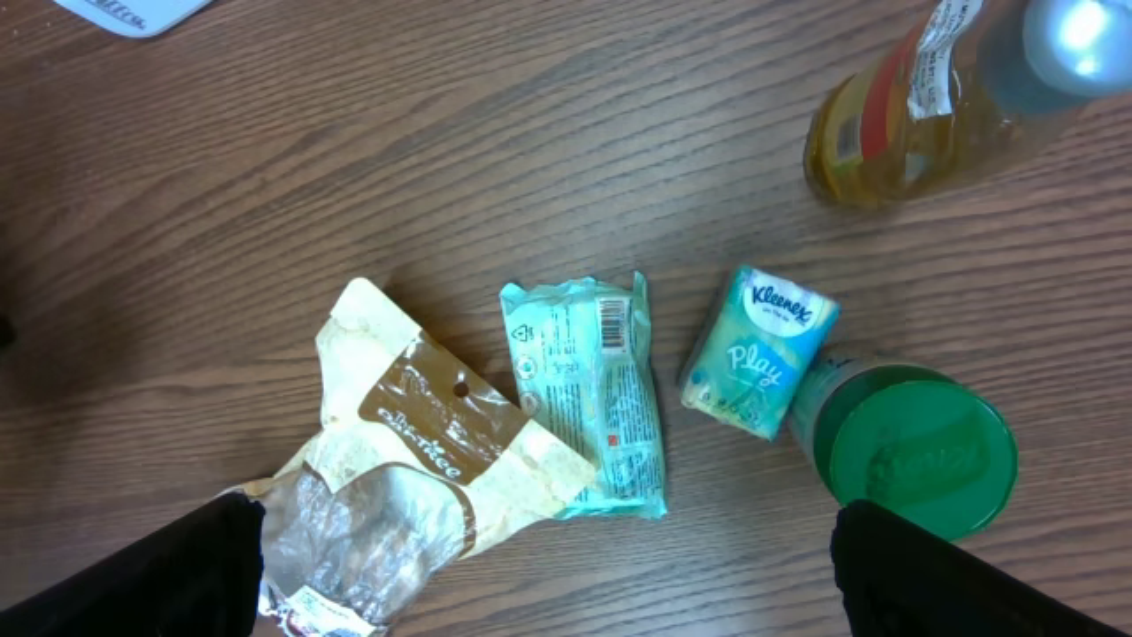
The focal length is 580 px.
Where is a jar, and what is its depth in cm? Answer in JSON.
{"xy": [911, 452], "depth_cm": 21.3}
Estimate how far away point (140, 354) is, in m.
0.363
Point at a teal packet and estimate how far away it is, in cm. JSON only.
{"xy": [588, 393], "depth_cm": 29.3}
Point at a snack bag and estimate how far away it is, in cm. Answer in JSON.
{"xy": [434, 443], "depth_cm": 28.5}
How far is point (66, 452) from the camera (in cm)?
38.3
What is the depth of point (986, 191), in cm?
27.2
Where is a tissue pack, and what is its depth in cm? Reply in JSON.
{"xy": [761, 351], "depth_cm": 27.2}
